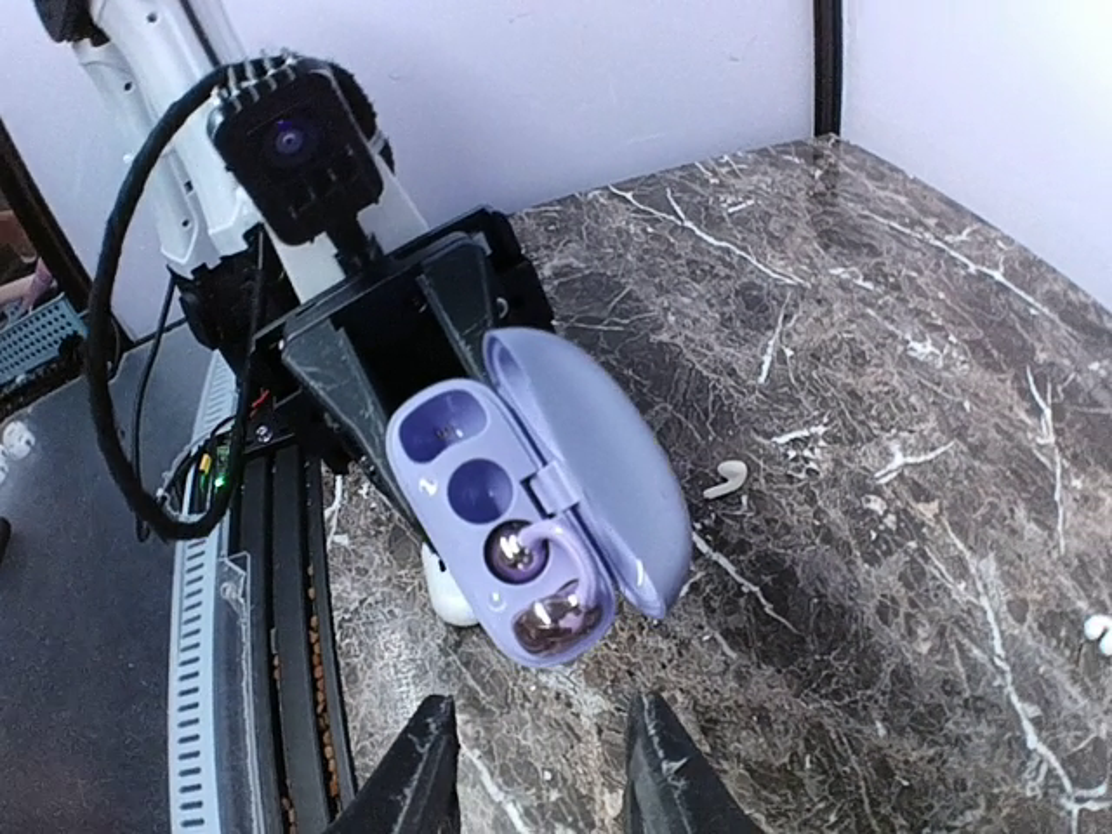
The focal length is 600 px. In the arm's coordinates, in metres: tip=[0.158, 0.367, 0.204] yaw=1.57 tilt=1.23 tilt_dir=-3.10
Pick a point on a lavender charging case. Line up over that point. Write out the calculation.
Lavender charging case: pixel (558, 456)
Going straight down, the gripper lands at: (602, 826)
Offset right in the picture ≈ 0.007 m, after correcting for the viewing angle (in raw pixels, the point is left of the landing spot)
Offset up in the picture ≈ 0.037 m
Picture right, in the arm's axes = (cos(yaw), sin(yaw)) = (cos(1.57), sin(1.57)) = (0.001, 1.000)
Picture up, in the arm's axes = (-sin(yaw), cos(yaw)) = (-1.000, 0.001)
Move = offset right × picture right + offset up × picture up = 0.007 × (0.001, 1.000) + 0.037 × (-1.000, 0.001) = (-0.037, 0.007) m
Goal = tip + move = (0.158, 0.367) + (-0.037, 0.007) = (0.121, 0.374) m
Length of the move = √((-0.037)² + 0.007²) = 0.038 m
Lined up before the move (within 0.02 m)? 0.038 ≥ 0.02, so no
